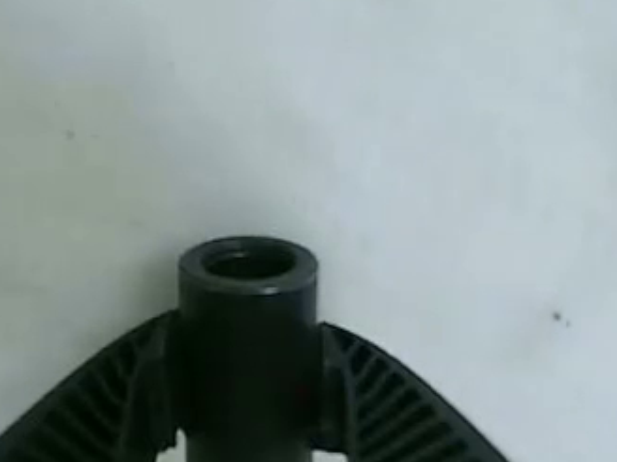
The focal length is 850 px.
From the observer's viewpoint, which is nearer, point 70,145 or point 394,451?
point 394,451

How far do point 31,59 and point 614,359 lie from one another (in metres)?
0.105

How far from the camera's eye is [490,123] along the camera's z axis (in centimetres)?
13.1

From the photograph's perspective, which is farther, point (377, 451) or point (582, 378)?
point (582, 378)

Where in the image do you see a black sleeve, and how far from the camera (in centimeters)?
[249,340], 11.5 centimeters

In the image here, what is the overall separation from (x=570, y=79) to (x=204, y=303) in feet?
0.211

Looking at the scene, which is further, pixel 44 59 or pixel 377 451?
pixel 44 59

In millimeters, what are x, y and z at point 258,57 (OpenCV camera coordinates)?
(-7, -26, 124)

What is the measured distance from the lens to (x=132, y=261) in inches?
5.23

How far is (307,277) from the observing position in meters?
0.117

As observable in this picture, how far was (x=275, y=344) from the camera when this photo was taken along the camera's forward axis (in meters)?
0.116

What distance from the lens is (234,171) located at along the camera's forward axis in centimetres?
13.0

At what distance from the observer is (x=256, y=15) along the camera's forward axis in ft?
0.401

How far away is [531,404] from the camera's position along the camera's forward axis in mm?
147

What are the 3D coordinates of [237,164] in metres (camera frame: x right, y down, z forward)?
(-0.011, -0.010, 0.129)

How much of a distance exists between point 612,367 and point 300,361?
59 millimetres

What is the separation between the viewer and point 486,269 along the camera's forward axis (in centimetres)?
13.9

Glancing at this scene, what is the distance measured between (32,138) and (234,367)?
0.150 ft
